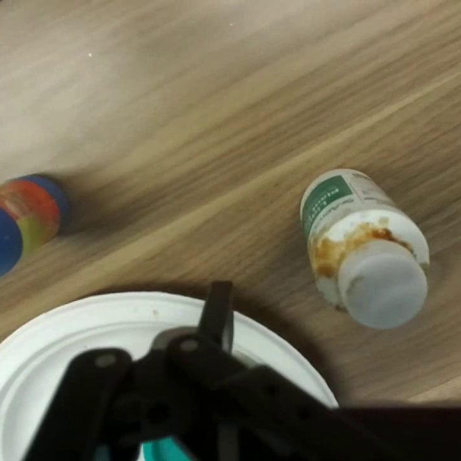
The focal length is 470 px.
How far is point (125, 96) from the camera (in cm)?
22.1
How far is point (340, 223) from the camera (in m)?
0.164
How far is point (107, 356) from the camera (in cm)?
10.7
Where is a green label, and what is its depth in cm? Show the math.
Pixel: (326, 199)
Opposite edges: (302, 222), (344, 179)
Size in pixels = √((344 − 302)² + (222 − 179)²) = 60 px
Physical size ≈ 2.6 cm
Distance from the camera = focal length × physical size / size in pixels = 470 × 2.6 / 60 = 20.4 cm
